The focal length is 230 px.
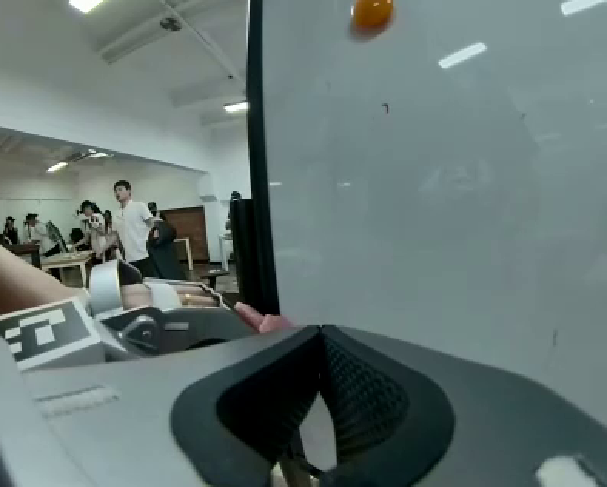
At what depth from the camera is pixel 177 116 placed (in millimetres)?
3821

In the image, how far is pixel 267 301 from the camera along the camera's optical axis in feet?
0.691

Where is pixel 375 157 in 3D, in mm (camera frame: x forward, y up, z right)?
(134, 53, 45)

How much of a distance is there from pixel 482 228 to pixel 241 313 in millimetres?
176

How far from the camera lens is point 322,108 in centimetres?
15.0

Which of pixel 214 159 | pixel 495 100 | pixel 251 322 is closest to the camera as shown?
pixel 495 100

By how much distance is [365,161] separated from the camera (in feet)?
0.455

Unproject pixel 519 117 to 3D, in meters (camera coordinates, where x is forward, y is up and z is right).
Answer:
(0.079, 0.061, 0.110)

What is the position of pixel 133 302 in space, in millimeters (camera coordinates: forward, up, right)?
(135, -41, -111)

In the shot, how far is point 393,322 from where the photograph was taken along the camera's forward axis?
0.148 meters

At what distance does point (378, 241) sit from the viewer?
0.144 metres

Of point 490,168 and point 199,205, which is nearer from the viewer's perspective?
point 490,168

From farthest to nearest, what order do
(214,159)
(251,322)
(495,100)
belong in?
(214,159), (251,322), (495,100)

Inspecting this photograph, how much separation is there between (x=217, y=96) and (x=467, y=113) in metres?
4.588

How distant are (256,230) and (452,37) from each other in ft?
0.661

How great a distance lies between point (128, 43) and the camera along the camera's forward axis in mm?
1998

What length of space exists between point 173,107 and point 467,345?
507.3cm

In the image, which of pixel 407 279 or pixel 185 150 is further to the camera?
pixel 185 150

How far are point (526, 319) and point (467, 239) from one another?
0.058 metres

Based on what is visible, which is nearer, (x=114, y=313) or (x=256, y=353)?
(x=256, y=353)

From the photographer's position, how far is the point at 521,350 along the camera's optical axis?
9.9 centimetres

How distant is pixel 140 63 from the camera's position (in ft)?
8.207

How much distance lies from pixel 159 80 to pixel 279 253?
4.615 m
